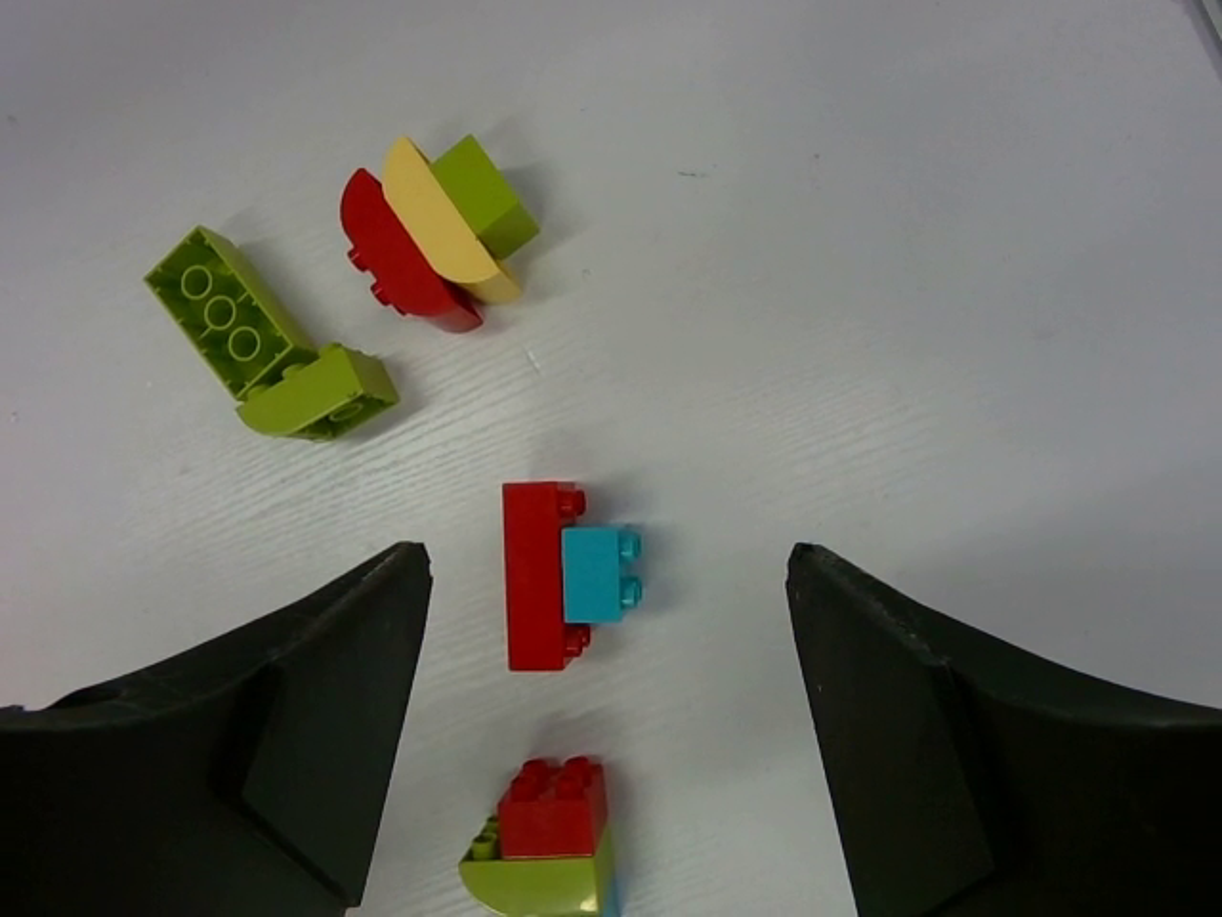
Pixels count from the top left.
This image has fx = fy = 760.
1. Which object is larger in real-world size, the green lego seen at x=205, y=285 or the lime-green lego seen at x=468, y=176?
the green lego
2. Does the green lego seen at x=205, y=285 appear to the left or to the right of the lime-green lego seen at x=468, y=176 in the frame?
left
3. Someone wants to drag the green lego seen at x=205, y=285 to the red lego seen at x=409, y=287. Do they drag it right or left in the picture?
right
